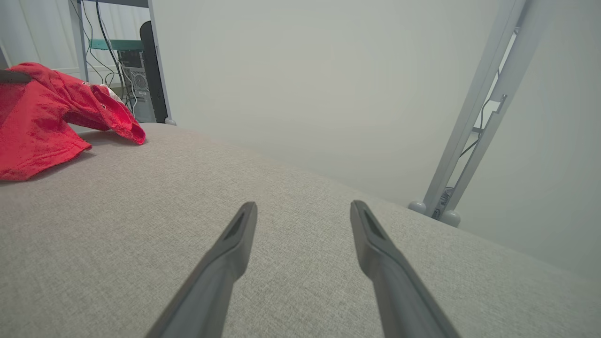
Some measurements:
the spot at (402, 280) distance to camera: 66 millimeters
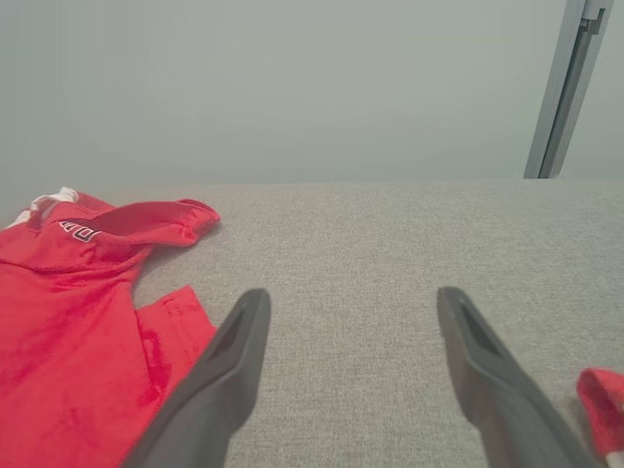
the spot at (516, 46) distance to camera: 599 millimeters
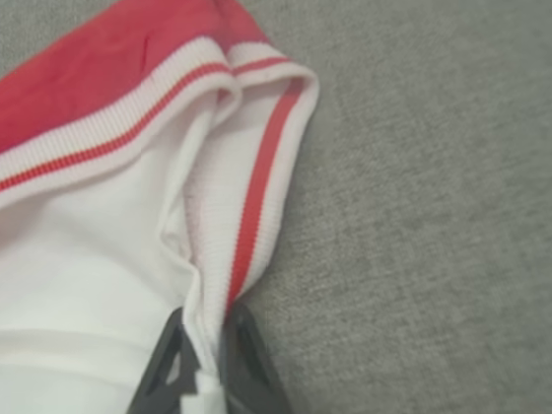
the spot at (19, 192) distance to camera: 91 millimeters
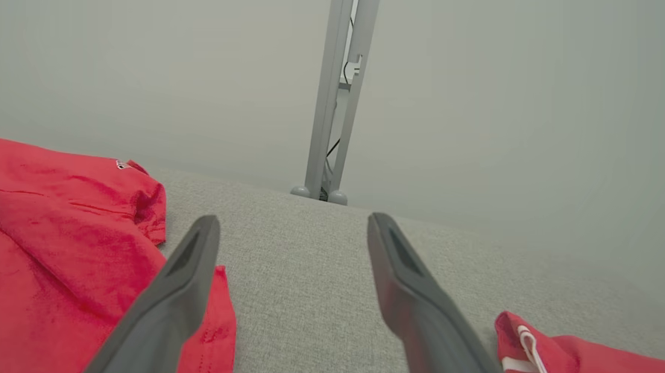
the spot at (325, 172) distance to camera: 745 millimeters
